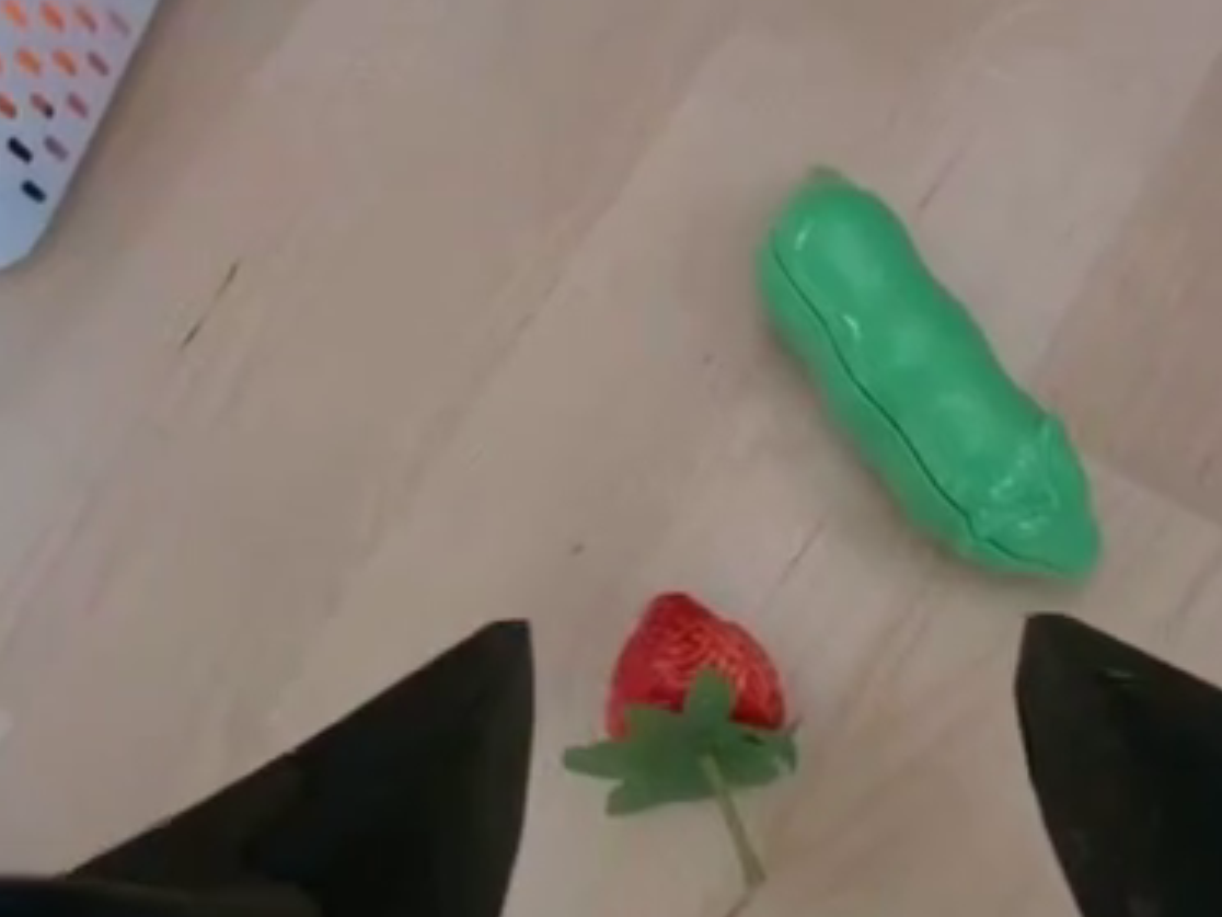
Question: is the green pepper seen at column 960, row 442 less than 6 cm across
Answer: yes

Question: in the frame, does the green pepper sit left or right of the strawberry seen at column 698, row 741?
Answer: right

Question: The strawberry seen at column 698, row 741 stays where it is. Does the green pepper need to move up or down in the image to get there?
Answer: down

